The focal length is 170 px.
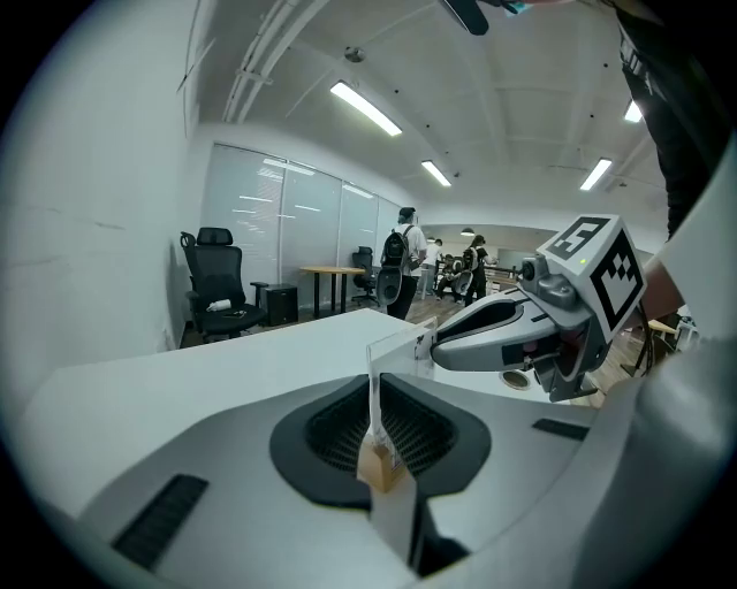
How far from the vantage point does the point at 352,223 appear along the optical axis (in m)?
3.053

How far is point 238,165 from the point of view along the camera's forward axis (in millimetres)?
1523

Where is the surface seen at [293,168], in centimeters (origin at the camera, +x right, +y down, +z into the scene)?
(-110.8, -182.2, 203.8)

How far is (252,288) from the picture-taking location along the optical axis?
2.076 meters

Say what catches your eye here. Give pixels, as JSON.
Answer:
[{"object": "wooden holder", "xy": [377, 465]}, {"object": "card", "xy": [396, 352]}]

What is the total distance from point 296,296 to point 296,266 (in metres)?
0.575

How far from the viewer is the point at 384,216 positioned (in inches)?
143.45

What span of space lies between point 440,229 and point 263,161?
4.790 meters

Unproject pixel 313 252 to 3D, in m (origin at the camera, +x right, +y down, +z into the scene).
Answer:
(-0.896, -0.684, 2.619)

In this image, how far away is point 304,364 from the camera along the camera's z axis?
1.057 feet

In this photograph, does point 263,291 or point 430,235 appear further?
point 430,235

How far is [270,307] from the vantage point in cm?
190.5

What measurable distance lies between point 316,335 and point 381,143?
13.025 ft

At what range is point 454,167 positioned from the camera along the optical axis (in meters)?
3.607

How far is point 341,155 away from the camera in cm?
251.9

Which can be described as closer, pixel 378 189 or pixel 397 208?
pixel 378 189

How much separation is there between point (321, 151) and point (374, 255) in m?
2.213
